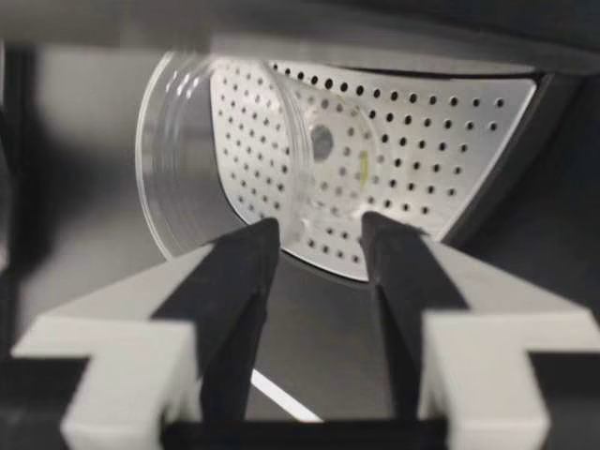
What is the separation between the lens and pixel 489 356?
0.06 metres

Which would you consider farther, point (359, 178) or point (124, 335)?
point (359, 178)

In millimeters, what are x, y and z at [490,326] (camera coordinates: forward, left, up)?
(65, -21, -10)

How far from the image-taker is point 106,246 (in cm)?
48.0

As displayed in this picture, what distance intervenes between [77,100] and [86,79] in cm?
2.4

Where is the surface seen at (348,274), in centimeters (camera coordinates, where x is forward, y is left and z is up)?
(27.3, -2.3, -1.9)

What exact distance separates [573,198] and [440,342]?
0.19 meters

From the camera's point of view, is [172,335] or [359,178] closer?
[172,335]

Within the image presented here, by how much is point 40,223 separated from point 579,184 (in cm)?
48.8

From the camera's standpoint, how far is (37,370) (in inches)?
2.38

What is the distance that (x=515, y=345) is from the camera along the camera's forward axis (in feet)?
0.20

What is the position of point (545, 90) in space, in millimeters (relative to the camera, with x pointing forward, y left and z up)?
(207, -86, 50)

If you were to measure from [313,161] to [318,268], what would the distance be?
5.1 cm

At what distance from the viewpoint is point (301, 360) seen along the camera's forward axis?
0.34 meters

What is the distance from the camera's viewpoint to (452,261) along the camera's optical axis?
0.287 feet

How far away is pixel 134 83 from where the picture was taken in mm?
436

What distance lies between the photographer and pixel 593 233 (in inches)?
8.72

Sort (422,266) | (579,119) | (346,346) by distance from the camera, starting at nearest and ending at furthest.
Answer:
(422,266) → (579,119) → (346,346)

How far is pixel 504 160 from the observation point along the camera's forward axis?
21.9 centimetres

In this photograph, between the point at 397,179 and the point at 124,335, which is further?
the point at 397,179

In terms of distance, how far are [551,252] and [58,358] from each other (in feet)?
0.69

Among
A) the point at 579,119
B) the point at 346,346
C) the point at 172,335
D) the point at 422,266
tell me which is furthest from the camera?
the point at 346,346

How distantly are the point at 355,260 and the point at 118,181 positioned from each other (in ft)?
0.84
